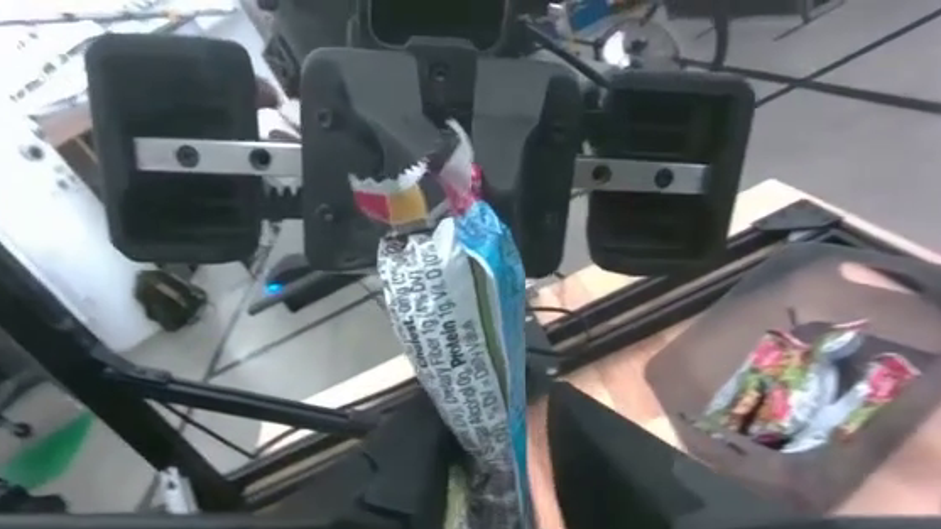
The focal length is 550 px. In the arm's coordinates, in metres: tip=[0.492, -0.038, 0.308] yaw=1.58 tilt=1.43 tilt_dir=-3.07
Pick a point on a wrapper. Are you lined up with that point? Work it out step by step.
Wrapper: pixel (478, 490)
Where the gripper would land, going straight down: (499, 402)
Gap right in the picture ≈ -0.006 m
Gap up in the picture ≈ -0.019 m
Picture right, in the arm's axes = (cos(yaw), sin(yaw)) = (cos(1.58), sin(1.58)) = (-0.009, 1.000)
Picture up, in the arm's axes = (-sin(yaw), cos(yaw)) = (-1.000, -0.009)
Move = gap right * picture right + gap up * picture up = -0.006 * (-0.009, 1.000) + (-0.019) * (-1.000, -0.009) = (0.019, -0.006) m
Goal = tip + move = (0.492, -0.038) + (0.019, -0.006) = (0.511, -0.044) m
Distance to move = sqrt(0.019^2 + (-0.006)^2) = 0.01992 m
Lined up (within 0.02 m)? 0.01992 < 0.02, so yes
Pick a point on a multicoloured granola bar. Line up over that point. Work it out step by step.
Multicoloured granola bar: pixel (470, 354)
Where the gripper would land, going straight down: (499, 402)
Gap right in the picture ≈ 0.003 m
Gap up in the picture ≈ -0.016 m, ignoring height (the point only appears above the landing spot because of the viewpoint)
Picture right, in the arm's axes = (cos(yaw), sin(yaw)) = (cos(1.58), sin(1.58)) = (-0.009, 1.000)
Picture up, in the arm's axes = (-sin(yaw), cos(yaw)) = (-1.000, -0.009)
Move = gap right * picture right + gap up * picture up = 0.003 * (-0.009, 1.000) + (-0.016) * (-1.000, -0.009) = (0.016, 0.003) m
Goal = tip + move = (0.492, -0.038) + (0.016, 0.003) = (0.508, -0.035) m
Distance to move = sqrt(0.016^2 + 0.003^2) = 0.016 m
Lined up already (within 0.02 m)? 0.016 < 0.02, so yes
